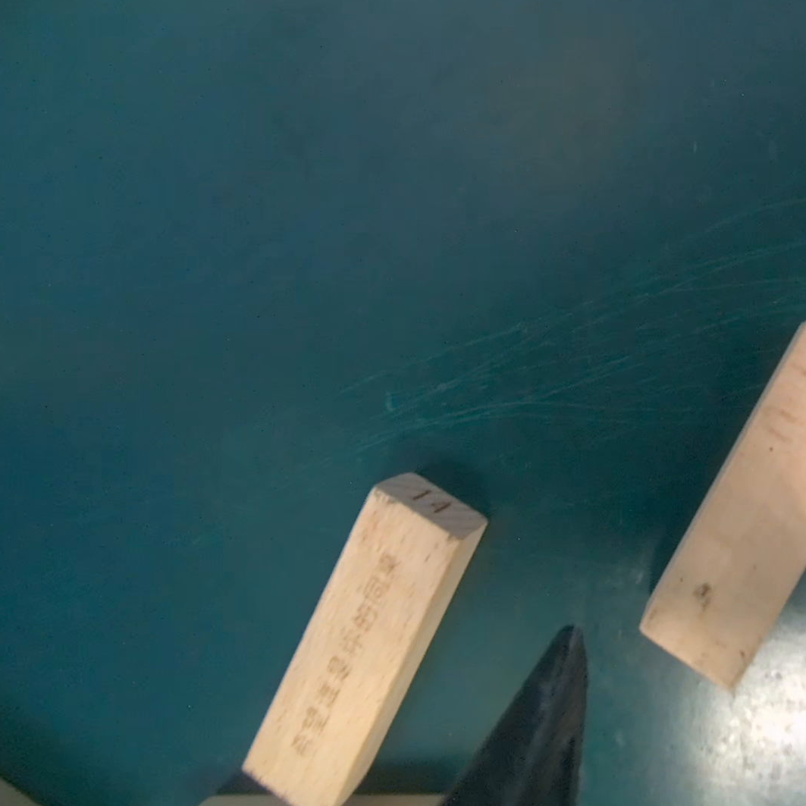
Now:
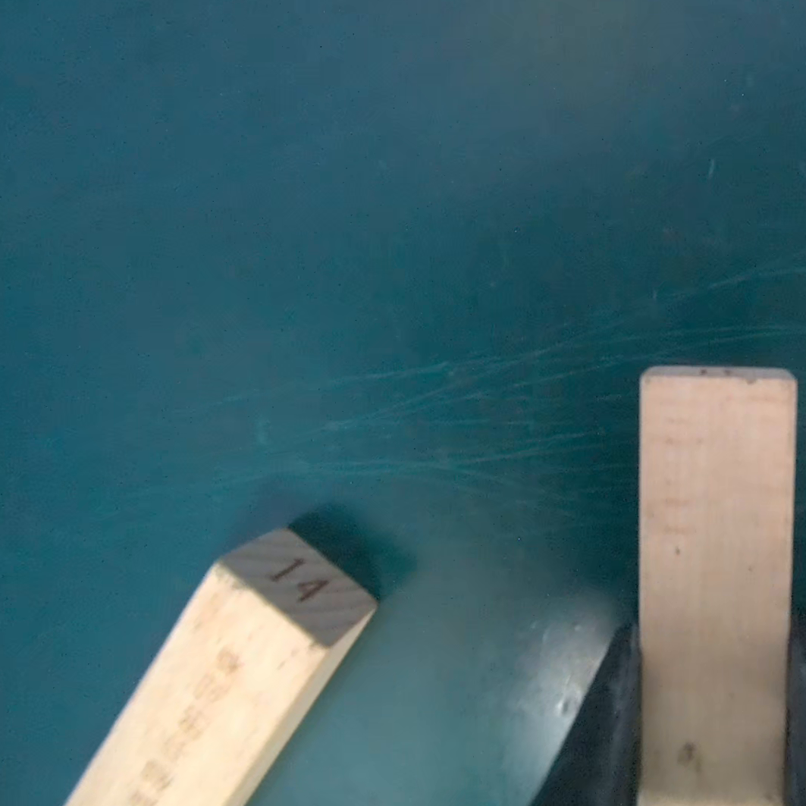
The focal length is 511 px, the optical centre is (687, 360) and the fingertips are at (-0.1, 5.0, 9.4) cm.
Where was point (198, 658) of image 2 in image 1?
[365, 564]
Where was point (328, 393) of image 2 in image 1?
[435, 363]
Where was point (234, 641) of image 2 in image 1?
[391, 546]
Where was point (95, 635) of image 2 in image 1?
[275, 586]
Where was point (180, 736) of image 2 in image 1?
[355, 631]
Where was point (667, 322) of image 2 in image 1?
[680, 261]
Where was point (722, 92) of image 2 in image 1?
[695, 95]
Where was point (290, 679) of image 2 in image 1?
[435, 568]
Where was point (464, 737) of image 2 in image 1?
[564, 616]
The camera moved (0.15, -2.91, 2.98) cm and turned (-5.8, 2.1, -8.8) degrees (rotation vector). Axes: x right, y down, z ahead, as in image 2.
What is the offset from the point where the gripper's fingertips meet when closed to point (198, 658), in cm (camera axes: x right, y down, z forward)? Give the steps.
In image 1: (365, 564)
Lens distortion: small
Corrected for the turn = (365, 564) rotated by (5.8, -2.1, 8.8) degrees = (325, 459)
Shift in y = 459 - 658 = -199 px
Pixels from centre = 459 - 360 = 99 px
Depth = (focal length * move down - pixels from centre * move ahead) / shift = (511 * (-2.91) - 99 * 2.98) / (-199) = (-1487.01 - 295.02) / (-199) = -1782.03 / (-199) = 9.0 cm
Right of the camera ~ -8.7 cm
Down from the camera ~ 4.9 cm
Offset = (right, down, depth) - fingertips = (-8.7, 4.9, 9.0) - (-0.1, 5.0, 9.4) = (-8.6, -0.1, -0.4) cm
Between the fingers? no
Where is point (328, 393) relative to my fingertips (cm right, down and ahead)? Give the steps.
In image 1: (435, 363)
Lens distortion: small
Corrected for the turn = (435, 363) rotated by (5.8, -2.1, 8.8) degrees = (416, 270)
Shift in y = 270 - 393 = -123 px
Pixels from centre = 270 - 360 = -90 px
Depth = (focal length * move down - pixels from centre * move ahead) / shift = (511 * (-2.91) - (-90) * 2.98) / (-123) = (-1487.01 - (-268.2)) / (-123) = -1218.81 / (-123) = 9.9 cm
Right of the camera = (x - centre x) * depth / focal length = (328 - 687) * 9.9 / 511 = -7.0 cm
Down from the camera = (y - centre y) * depth / focal length = (393 - 360) * 9.9 / 511 = 0.6 cm
Offset = (right, down, depth) - fingertips = (-7.0, 0.6, 9.9) - (-0.1, 5.0, 9.4) = (-6.9, -4.4, 0.5) cm
Between the fingers? no
